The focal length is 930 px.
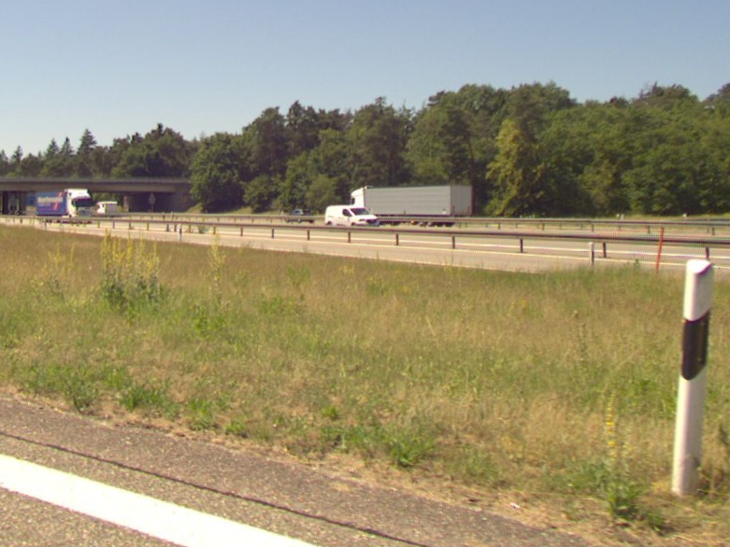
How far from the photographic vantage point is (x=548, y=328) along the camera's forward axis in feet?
31.3

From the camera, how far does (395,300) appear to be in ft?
40.7

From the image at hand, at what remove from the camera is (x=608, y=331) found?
9.36 m

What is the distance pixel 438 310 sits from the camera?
38.2 ft

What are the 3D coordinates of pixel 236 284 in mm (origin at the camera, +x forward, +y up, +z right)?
(12980, -161, -1781)

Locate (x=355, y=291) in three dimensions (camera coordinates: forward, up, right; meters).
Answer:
(13.57, -0.24, -0.17)

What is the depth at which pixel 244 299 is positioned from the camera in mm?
10625

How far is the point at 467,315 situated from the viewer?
1067 cm

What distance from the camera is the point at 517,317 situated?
10.5m

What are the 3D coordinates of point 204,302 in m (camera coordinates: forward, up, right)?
(10.70, -0.34, -1.84)

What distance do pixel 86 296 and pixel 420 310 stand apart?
391cm

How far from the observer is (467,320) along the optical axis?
10.1 meters

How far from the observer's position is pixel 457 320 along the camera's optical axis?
10462 millimetres
